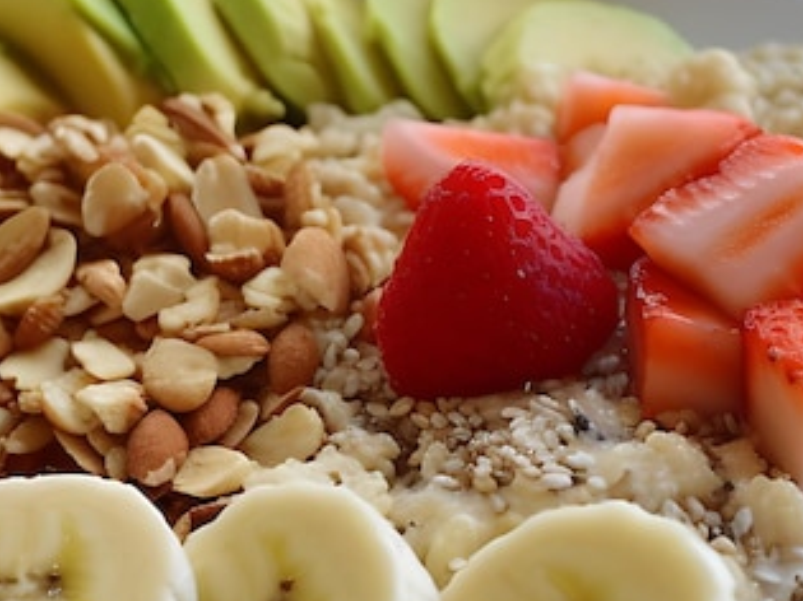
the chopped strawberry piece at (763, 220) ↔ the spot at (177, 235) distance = 7cm
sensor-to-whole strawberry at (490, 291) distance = 30cm
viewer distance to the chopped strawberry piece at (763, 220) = 31cm
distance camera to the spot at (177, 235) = 33cm
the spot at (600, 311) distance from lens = 31cm
